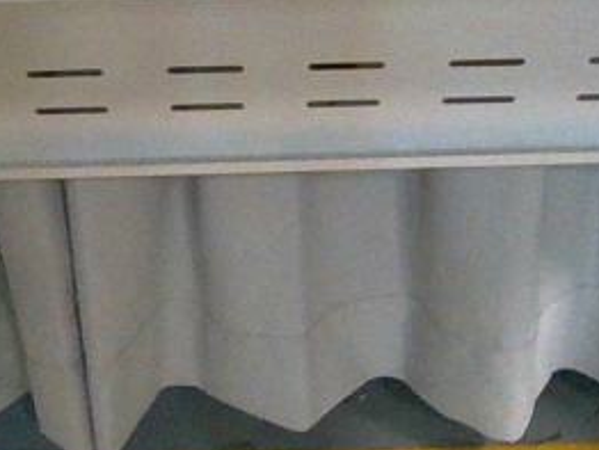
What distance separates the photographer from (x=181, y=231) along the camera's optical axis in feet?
2.31

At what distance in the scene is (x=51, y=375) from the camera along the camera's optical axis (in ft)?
2.25

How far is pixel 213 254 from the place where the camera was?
27.56 inches

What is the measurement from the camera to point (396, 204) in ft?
2.47

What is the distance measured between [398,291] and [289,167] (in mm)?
246

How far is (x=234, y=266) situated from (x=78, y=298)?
12.0cm

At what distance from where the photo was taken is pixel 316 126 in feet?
1.90

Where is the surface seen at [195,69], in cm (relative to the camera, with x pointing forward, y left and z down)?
(51.9, 6.0, -9.0)

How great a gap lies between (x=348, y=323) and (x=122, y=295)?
0.654ft

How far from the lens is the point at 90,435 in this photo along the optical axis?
2.298 ft

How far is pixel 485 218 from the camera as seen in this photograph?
28.96 inches

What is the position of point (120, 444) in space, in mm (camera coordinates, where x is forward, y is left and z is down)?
(695, 138, 168)

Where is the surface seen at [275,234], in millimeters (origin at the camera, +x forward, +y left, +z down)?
(712, 20, 7)

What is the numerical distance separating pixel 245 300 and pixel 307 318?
0.256 ft

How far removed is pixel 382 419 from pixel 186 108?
0.41 meters

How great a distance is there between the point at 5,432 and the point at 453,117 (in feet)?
1.64

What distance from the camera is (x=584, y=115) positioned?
0.58 meters

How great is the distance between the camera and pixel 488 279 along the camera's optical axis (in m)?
0.76
